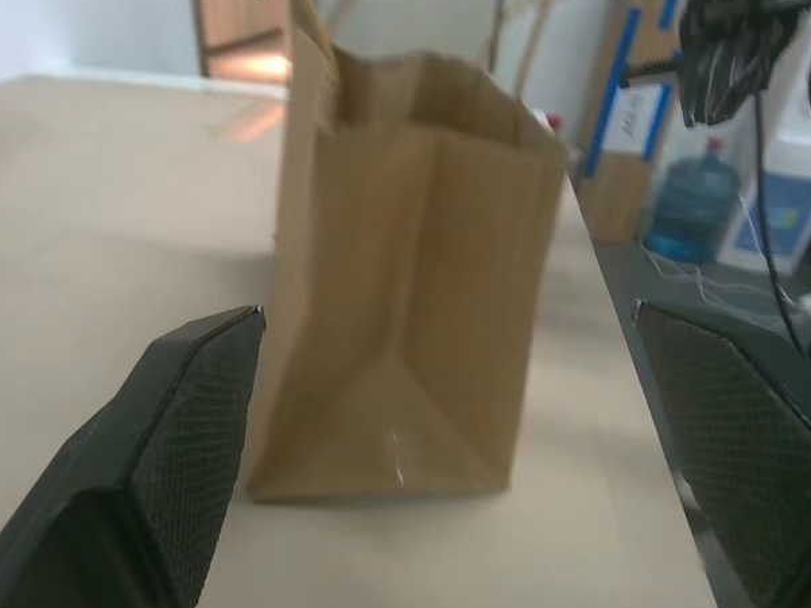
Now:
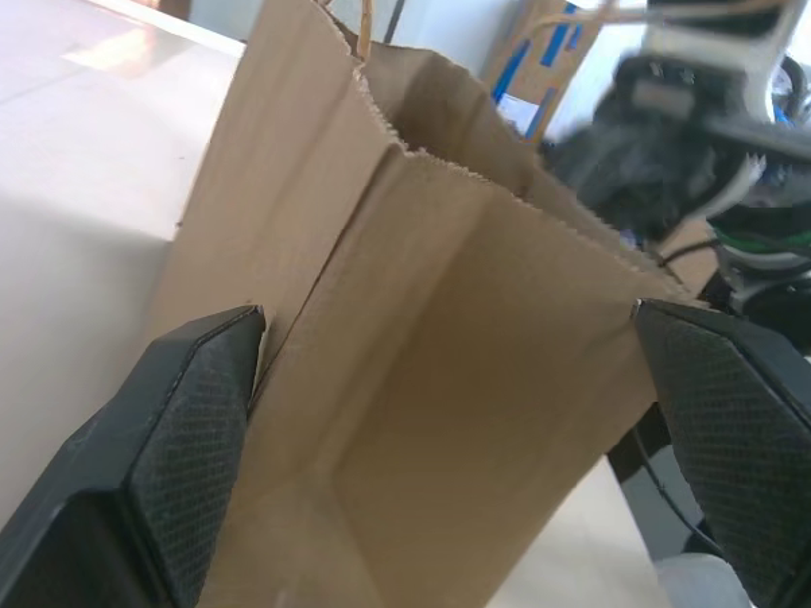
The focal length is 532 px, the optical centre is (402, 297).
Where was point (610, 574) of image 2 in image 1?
[607, 458]
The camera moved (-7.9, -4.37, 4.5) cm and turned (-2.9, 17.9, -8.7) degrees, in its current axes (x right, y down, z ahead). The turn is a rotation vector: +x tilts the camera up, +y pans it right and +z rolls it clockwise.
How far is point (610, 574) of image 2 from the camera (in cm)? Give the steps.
Same point in image 1: (607, 458)
Lens distortion: small
Without the rotation = (607, 458) rotated by (2.9, -17.9, 8.7) degrees = (408, 435)
Disparity in x = 408 − 610 = -202 px
Pixels from centre = 408 − 402 = 6 px
Depth = (focal length × move right − pixels from centre × move ahead) / disparity = (532 × (-7.9) − 6 × 4.5) / (-202) = (-4202.8 − 27) / (-202) = -4229.8 / (-202) = 20.9 cm
